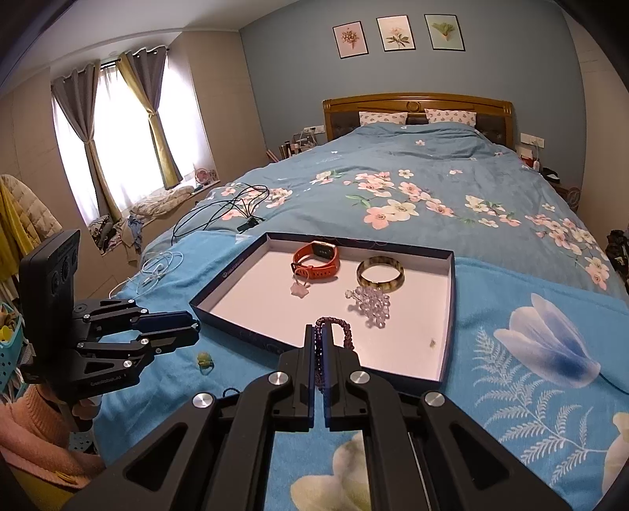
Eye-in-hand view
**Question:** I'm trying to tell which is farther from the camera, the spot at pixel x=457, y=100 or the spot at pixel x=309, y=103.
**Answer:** the spot at pixel x=309, y=103

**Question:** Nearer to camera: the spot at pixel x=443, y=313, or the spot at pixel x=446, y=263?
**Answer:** the spot at pixel x=443, y=313

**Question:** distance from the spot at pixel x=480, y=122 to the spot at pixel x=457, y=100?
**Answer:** about 0.3 metres

